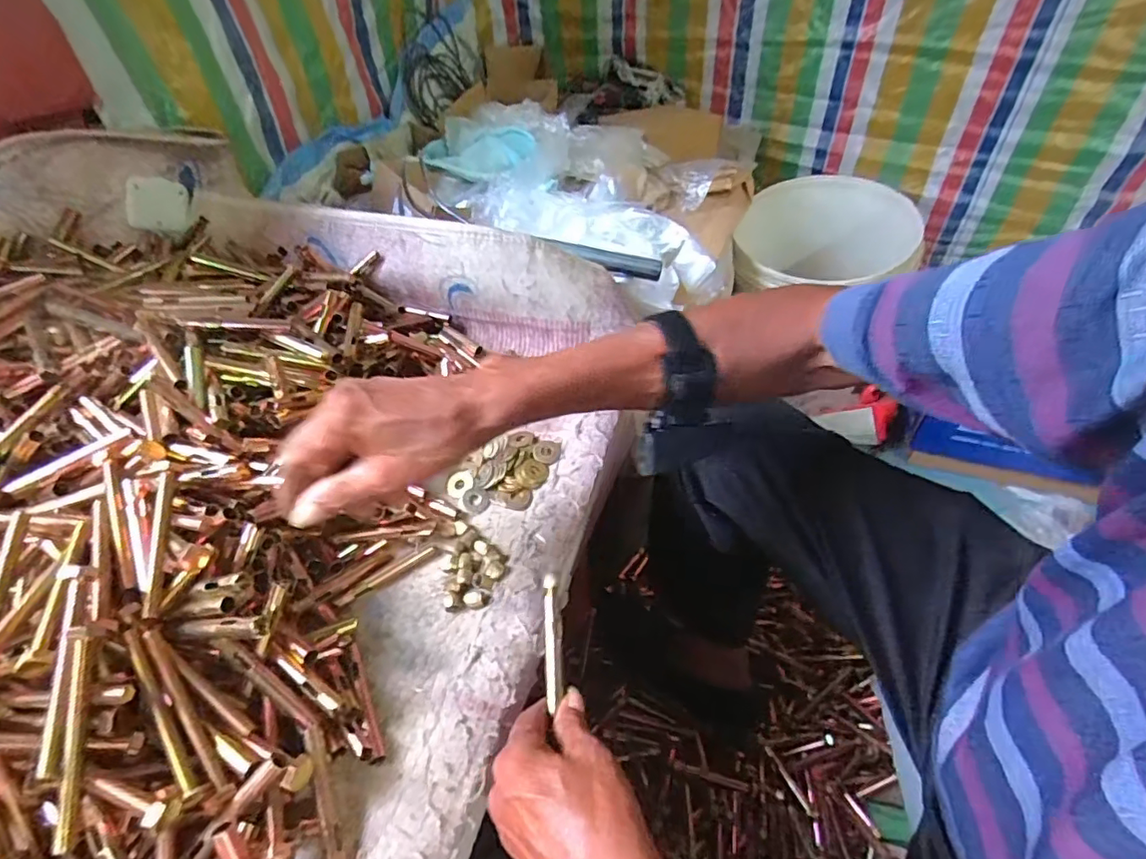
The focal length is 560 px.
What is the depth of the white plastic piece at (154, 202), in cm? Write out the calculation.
Edges: (124, 205), (190, 205)
Physical size ≈ 7.7 cm
Apparent size = 190 - 124 = 66 px
Distance = focal length * physical size / apparent size = 560 * 7.7 / 66 = 65.3 cm
